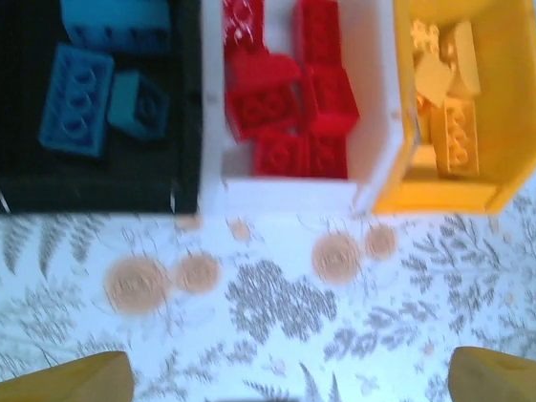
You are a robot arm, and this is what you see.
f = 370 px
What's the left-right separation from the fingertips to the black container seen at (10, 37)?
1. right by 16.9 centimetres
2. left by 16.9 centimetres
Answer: 2. left by 16.9 centimetres
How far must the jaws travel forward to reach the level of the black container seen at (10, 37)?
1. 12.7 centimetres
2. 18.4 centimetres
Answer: 2. 18.4 centimetres
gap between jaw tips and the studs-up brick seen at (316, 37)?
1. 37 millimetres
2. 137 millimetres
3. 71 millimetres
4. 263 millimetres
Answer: 4. 263 millimetres
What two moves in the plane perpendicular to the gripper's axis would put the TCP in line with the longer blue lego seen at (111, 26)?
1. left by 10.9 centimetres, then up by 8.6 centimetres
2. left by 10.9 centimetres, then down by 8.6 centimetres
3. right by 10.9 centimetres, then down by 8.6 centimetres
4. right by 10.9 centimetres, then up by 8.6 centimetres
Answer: 1. left by 10.9 centimetres, then up by 8.6 centimetres
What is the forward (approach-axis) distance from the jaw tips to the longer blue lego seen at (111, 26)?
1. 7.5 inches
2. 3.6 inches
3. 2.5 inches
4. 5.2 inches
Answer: 1. 7.5 inches
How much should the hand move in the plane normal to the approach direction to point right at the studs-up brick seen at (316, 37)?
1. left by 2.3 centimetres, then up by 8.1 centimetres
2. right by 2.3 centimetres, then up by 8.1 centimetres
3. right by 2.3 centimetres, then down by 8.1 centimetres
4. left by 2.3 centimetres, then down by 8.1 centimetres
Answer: 2. right by 2.3 centimetres, then up by 8.1 centimetres
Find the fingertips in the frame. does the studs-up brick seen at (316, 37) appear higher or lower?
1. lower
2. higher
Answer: 2. higher
